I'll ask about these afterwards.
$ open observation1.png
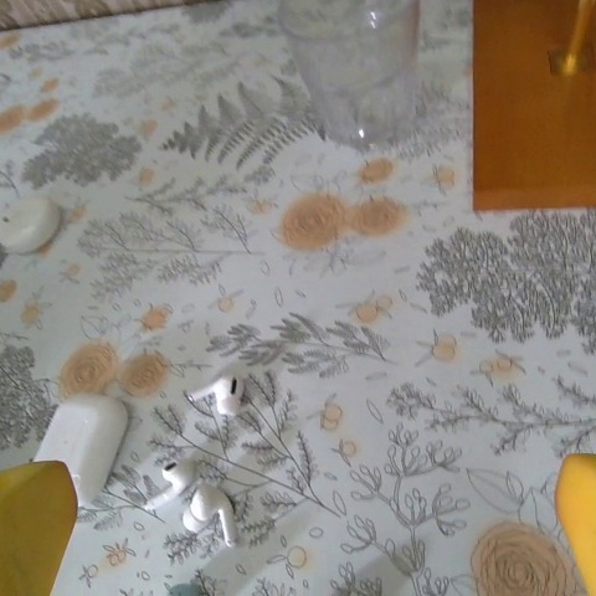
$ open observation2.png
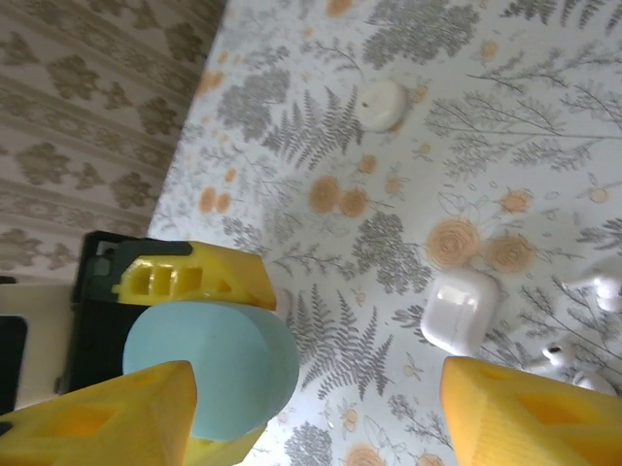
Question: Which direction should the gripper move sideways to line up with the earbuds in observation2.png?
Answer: right

